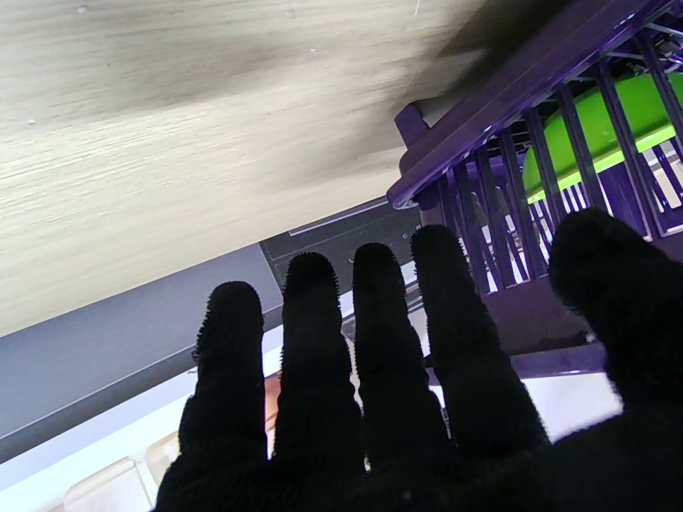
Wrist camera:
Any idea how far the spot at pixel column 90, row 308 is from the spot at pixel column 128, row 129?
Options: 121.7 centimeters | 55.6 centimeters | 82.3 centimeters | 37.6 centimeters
37.6 centimeters
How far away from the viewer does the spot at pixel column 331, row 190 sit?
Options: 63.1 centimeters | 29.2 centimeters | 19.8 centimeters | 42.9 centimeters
42.9 centimeters
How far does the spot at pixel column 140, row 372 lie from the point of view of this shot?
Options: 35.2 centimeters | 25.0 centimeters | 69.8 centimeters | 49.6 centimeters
49.6 centimeters
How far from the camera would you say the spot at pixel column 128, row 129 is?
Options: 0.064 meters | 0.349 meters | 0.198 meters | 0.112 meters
0.198 meters
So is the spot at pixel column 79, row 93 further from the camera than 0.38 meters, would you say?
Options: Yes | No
No
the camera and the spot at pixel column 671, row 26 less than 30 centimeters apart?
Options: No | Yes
Yes
